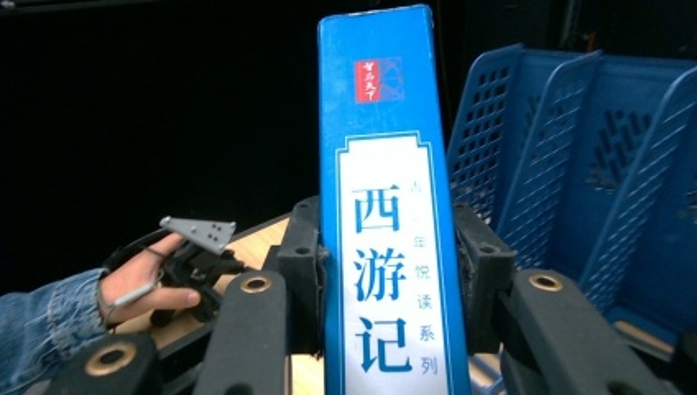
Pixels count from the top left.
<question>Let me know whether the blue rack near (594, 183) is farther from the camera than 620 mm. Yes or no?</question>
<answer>No</answer>
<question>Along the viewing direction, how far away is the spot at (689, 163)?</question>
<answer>31.4 cm from the camera.</answer>
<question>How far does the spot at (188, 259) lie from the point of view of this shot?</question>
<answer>Close to 41.4 cm.</answer>
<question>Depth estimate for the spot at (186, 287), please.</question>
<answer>40.8 cm or so.</answer>
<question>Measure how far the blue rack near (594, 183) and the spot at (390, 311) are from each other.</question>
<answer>Somewhere around 39.2 cm.</answer>
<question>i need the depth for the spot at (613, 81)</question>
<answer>Around 33.0 cm.</answer>
